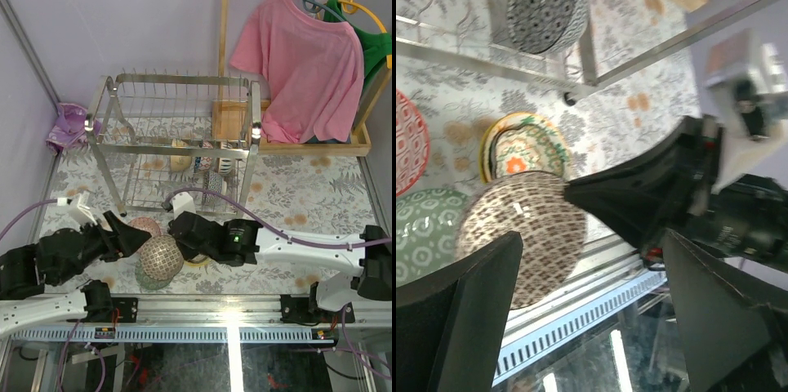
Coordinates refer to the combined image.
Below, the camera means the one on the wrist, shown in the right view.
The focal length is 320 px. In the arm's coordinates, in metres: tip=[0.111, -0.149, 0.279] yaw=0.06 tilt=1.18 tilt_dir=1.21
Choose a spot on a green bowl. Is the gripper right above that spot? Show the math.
Green bowl: pixel (414, 238)
Where the gripper would land: (422, 240)
Offset right in the picture ≈ -0.008 m
Offset up in the picture ≈ 0.001 m
Picture right, in the arm's axes = (cos(yaw), sin(yaw)) = (cos(0.06), sin(0.06)) = (0.998, 0.060)
Picture up, in the arm's axes = (-sin(yaw), cos(yaw)) = (-0.060, 0.998)
Move = offset right × picture right + offset up × picture up = -0.008 × (0.998, 0.060) + 0.001 × (-0.060, 0.998) = (-0.008, 0.001) m
New position = tip + move = (0.111, -0.149) + (-0.008, 0.001) = (0.103, -0.148) m
Distance to move = √((-0.008)² + 0.001²) = 0.008 m
Lined up (within 0.02 m)? 0.008 < 0.02, so yes
